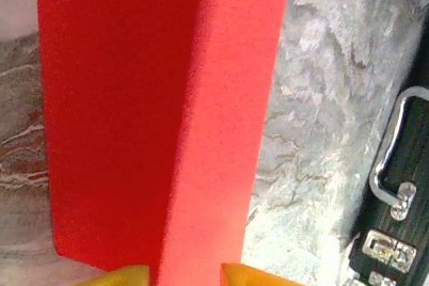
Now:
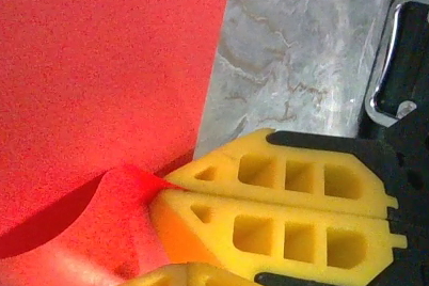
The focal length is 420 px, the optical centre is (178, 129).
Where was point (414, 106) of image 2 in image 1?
[414, 188]
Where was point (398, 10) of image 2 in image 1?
[404, 101]
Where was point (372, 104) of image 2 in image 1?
[376, 181]
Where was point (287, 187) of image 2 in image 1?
hidden
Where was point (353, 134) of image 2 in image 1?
[357, 206]
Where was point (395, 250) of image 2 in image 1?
out of view
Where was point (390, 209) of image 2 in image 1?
out of view
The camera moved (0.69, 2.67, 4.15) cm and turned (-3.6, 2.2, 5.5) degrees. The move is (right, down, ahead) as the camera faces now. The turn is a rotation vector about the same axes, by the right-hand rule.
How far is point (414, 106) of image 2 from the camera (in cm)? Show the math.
In image 1: (414, 188)
Lens distortion: small
With the camera's turn undone = (414, 188) rotated by (3.6, -2.2, -5.5) degrees = (395, 139)
Parallax in y = 139 − 106 = 33 px
Pixels from centre = 139 − 129 = 10 px
Depth = (focal length × move down − pixels from centre × move ahead) / parallax = (420 × 2.67 − 10 × 4.15) / 33 = (1121.4 − 41.5) / 33 = 1079.9 / 33 = 32.7 cm
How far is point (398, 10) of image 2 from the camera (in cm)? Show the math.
In image 1: (404, 101)
Lens distortion: small
With the camera's turn undone = (404, 101) rotated by (3.6, -2.2, -5.5) degrees = (380, 55)
Parallax in y = 55 − 10 = 45 px
Pixels from centre = 55 − 129 = -74 px
Depth = (focal length × move down − pixels from centre × move ahead) / parallax = (420 × 2.67 − (-74) × 4.15) / 45 = (1121.4 − (-307.1)) / 45 = 1428.5 / 45 = 31.7 cm
